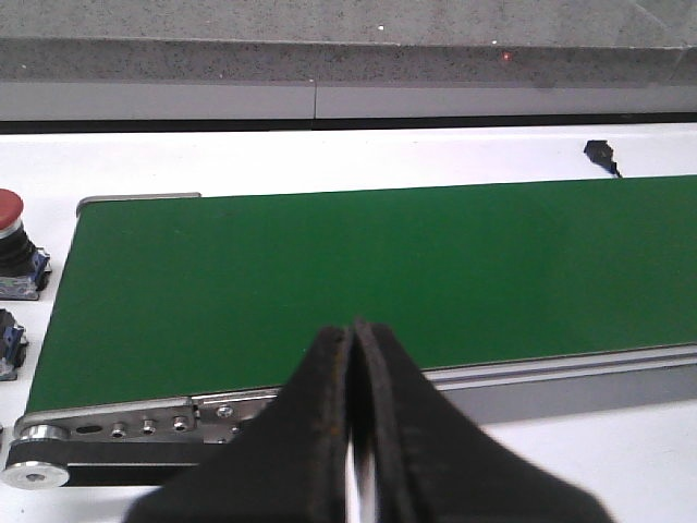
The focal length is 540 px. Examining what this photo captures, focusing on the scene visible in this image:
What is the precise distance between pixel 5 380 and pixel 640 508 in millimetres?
391

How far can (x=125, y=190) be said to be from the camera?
1.541 ft

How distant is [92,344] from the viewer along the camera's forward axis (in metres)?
0.285

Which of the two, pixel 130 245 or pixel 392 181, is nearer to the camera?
pixel 130 245

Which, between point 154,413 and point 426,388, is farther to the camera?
point 154,413

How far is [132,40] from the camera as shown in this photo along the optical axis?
46.7 centimetres

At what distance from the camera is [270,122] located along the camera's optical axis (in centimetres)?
55.7

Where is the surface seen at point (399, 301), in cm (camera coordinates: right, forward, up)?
(3.0, 32.2, -3.7)

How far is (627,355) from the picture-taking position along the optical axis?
309 mm

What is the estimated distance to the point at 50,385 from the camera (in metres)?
0.266

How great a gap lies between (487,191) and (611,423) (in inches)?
6.97

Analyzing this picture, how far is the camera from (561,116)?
0.605 meters

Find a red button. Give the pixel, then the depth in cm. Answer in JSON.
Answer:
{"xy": [9, 233], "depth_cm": 34.5}

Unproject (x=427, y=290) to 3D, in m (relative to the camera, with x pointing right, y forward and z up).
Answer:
(0.048, 0.330, -0.031)

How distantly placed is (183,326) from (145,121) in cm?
30.8

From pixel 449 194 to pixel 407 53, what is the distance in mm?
186

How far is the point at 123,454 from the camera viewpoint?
25.6 cm

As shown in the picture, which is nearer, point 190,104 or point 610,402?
point 610,402
